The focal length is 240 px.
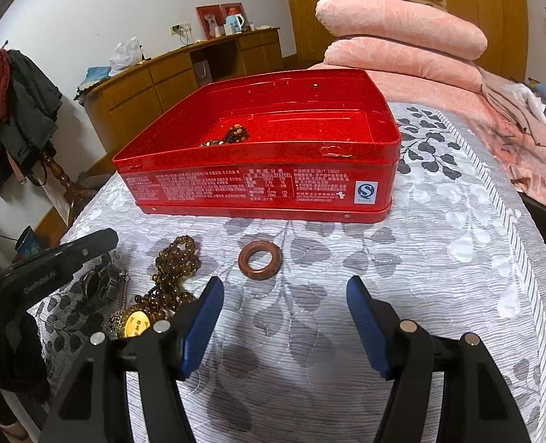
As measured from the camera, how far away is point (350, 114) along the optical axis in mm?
302

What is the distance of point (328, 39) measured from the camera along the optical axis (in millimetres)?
2744

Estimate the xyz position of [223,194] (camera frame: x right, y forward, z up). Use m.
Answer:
(-0.038, 0.178, 0.020)

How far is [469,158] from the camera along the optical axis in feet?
0.647

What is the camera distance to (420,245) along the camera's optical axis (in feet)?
0.471

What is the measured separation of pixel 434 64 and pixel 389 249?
0.832 m

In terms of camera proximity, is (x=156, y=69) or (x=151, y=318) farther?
(x=156, y=69)

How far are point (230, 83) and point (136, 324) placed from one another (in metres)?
0.338

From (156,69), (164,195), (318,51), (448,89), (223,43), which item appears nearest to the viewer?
(164,195)

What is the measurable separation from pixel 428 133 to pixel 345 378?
296mm

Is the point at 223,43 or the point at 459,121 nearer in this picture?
the point at 459,121

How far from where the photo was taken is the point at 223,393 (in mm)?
103

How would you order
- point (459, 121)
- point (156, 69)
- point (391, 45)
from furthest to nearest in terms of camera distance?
1. point (156, 69)
2. point (391, 45)
3. point (459, 121)

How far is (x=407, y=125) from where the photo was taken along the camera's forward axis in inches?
10.33

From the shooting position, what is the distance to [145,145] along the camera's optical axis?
0.739 ft

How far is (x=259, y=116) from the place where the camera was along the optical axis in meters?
0.345

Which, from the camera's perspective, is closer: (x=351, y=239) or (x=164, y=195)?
(x=351, y=239)

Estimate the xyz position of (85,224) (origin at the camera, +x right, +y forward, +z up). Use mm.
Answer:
(-251, 240, -3)

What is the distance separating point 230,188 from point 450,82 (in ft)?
2.916

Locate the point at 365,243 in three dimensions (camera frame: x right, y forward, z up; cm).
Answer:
(6.4, 15.5, -1.5)

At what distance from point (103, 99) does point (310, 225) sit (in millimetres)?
1555

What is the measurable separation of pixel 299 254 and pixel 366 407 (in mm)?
108

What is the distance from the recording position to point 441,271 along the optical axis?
126 mm
